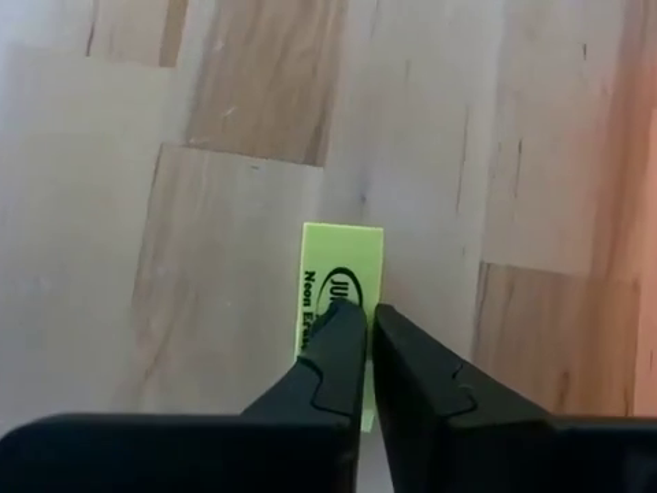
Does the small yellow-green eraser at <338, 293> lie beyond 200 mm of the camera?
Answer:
Nope
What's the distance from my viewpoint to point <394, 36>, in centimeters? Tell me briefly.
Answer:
The z-distance from the camera to point <394, 36> is 11.6 cm.
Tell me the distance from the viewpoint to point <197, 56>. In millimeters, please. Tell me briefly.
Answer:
In camera coordinates, point <197, 56> has a depth of 112 mm.
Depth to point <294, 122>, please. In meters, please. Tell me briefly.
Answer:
In camera coordinates, point <294, 122> has a depth of 0.113 m.
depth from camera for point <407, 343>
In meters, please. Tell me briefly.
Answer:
From the lens, point <407, 343> is about 0.082 m away.
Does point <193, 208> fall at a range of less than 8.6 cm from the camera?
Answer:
Nope
